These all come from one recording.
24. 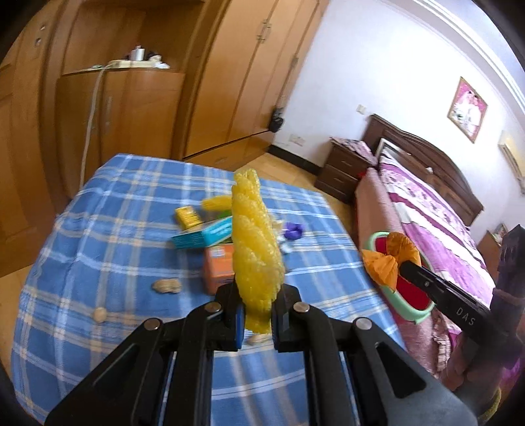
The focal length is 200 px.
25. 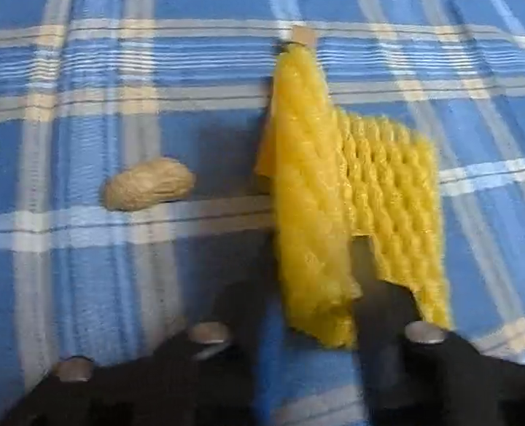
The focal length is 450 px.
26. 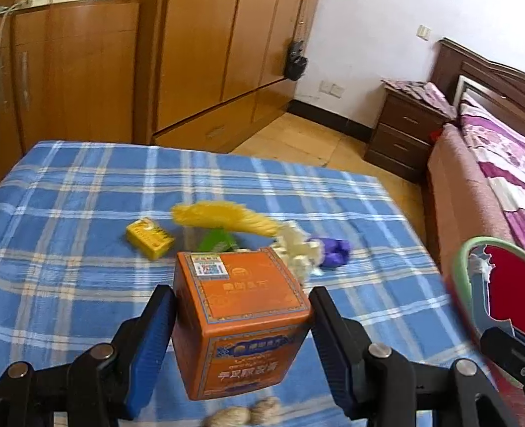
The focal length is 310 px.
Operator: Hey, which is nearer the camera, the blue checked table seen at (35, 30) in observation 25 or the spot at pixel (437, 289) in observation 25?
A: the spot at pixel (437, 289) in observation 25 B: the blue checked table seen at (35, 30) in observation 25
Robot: A
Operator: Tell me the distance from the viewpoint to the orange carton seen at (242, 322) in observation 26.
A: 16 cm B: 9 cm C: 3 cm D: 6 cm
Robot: B
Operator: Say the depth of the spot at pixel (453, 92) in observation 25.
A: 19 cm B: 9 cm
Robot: A
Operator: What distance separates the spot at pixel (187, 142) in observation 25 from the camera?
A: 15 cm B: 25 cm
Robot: A
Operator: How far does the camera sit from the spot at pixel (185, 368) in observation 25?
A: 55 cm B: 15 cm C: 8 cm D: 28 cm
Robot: C
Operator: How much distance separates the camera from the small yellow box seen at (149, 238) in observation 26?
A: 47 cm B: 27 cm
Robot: B
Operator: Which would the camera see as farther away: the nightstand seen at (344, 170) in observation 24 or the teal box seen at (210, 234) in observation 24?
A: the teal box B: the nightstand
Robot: B
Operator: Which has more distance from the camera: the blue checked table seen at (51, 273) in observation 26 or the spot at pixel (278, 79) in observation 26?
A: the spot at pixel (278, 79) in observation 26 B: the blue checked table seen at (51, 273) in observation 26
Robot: A
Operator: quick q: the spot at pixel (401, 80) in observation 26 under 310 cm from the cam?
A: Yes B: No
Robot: A
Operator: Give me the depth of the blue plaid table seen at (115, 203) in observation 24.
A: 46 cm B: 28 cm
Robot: B
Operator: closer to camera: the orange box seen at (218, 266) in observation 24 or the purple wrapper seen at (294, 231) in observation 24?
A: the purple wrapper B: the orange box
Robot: B
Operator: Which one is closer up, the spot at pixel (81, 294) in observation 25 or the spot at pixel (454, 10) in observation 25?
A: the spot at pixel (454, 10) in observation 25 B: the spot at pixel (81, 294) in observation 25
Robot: B
